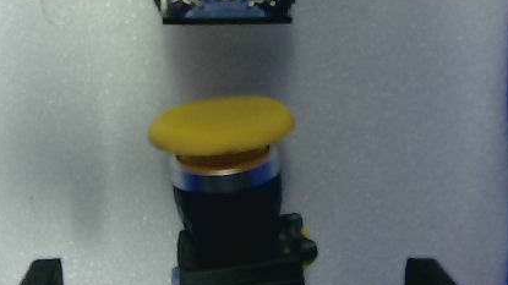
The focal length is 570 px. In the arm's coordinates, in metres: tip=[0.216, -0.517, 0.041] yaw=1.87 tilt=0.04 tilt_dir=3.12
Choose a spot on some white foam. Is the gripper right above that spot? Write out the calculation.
White foam: pixel (389, 65)
Going straight down, the gripper lands at: (239, 270)
Error right in the image ~ 0.047 m
Error up in the image ~ 0.057 m
Image right, in the arm's axes = (cos(yaw), sin(yaw)) = (cos(1.87), sin(1.87)) = (-0.295, 0.956)
Image up, in the arm's axes = (-sin(yaw), cos(yaw)) = (-0.956, -0.295)
Move = error right * image right + error up * image up = 0.047 * (-0.295, 0.956) + 0.057 * (-0.956, -0.295) = (-0.068, 0.028) m
Target = tip + move = (0.216, -0.517) + (-0.068, 0.028) = (0.148, -0.489) m
Distance to move = sqrt((-0.068)**2 + 0.028**2) = 0.074 m
Lined up (within 0.02 m)? 0.074 >= 0.02, so no
